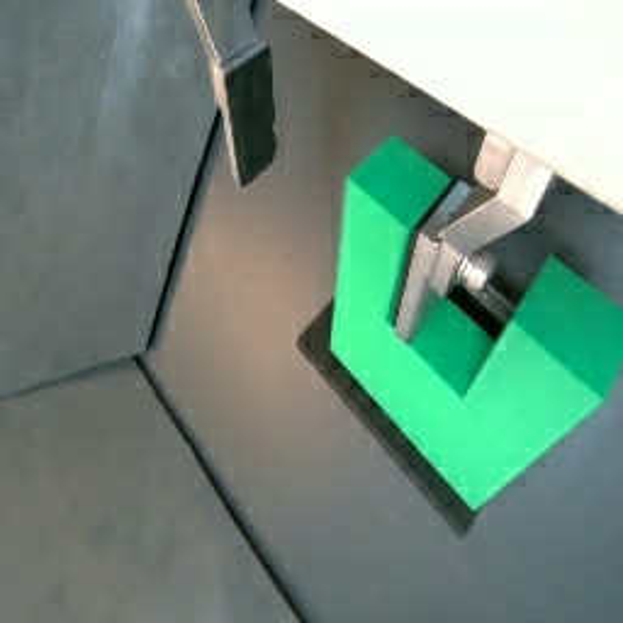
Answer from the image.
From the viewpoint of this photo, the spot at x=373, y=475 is 253 mm away.
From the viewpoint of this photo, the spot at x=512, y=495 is 209 mm away.
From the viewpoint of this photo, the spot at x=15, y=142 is 289 mm away.
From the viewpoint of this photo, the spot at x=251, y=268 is 297 mm away.
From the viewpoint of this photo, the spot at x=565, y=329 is 119 mm away.
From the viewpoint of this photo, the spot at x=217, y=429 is 329 mm away.
